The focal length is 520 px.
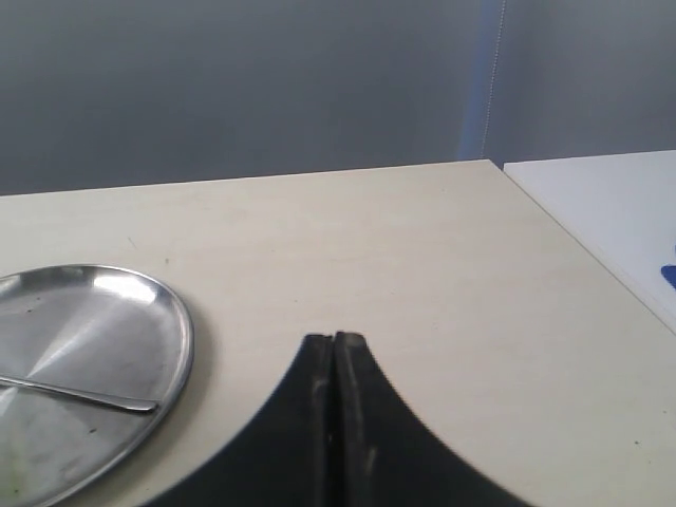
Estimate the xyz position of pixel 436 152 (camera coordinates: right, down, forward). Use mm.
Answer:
(191, -150, 994)

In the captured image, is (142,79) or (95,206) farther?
(142,79)

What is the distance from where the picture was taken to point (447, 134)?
0.98 metres

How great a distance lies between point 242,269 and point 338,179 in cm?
22.3

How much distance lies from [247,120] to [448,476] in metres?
0.88

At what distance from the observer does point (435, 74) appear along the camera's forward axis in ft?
3.01

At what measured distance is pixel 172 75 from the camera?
2.751 ft

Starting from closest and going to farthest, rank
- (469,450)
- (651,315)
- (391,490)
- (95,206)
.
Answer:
(391,490)
(469,450)
(651,315)
(95,206)

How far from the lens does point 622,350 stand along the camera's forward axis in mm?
430

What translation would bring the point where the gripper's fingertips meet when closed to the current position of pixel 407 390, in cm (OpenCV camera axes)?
(5.4, 8.9, 27.6)

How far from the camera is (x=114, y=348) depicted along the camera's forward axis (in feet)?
1.40

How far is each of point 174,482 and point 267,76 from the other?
676mm

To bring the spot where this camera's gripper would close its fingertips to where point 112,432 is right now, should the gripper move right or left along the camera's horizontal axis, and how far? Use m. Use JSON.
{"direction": "left", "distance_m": 0.153}

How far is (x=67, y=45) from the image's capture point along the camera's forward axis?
0.79 metres

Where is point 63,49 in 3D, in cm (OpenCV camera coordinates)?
(-40.9, -27.3, 78.9)

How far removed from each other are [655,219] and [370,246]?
0.33 meters

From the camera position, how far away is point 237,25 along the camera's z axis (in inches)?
32.23

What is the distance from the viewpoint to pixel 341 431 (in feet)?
0.28

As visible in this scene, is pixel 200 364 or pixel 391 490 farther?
pixel 200 364

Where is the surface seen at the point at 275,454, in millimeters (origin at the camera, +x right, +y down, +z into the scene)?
(-8, 30, 70)

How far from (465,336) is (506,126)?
1.994 feet

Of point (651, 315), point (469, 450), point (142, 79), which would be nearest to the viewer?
point (469, 450)

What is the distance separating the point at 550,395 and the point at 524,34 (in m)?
0.67

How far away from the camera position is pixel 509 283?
1.652 feet

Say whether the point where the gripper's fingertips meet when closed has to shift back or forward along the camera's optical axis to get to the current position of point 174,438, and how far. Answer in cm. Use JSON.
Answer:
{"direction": "forward", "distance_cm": 24.1}

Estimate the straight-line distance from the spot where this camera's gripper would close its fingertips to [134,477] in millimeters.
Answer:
282
